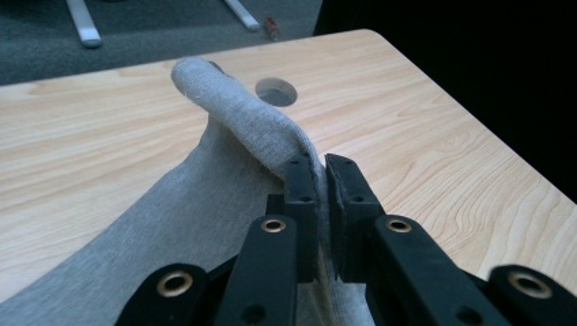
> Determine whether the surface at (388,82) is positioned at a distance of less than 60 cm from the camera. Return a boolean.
True
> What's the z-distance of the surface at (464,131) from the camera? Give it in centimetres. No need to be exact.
38
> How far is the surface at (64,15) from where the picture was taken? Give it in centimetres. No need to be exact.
126
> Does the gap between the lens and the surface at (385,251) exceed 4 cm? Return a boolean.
True
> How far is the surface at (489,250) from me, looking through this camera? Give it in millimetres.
280
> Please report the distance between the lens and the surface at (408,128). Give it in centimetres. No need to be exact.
36
